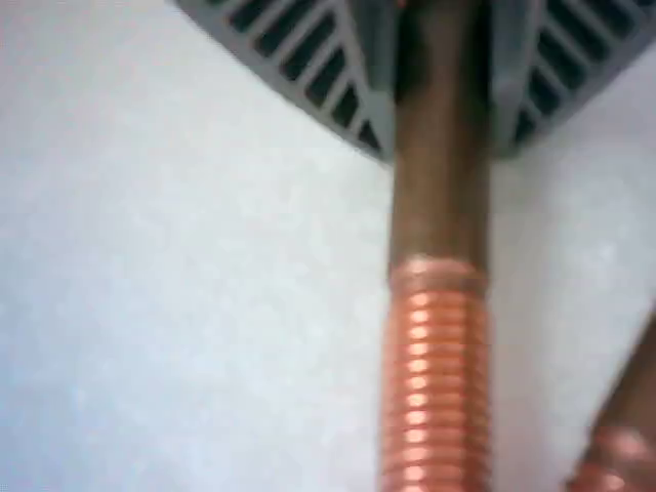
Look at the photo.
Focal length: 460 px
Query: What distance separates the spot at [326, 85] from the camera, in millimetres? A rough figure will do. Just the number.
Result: 87
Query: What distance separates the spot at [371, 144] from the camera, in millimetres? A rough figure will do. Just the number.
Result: 99
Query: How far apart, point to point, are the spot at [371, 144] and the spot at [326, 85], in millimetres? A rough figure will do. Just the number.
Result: 18
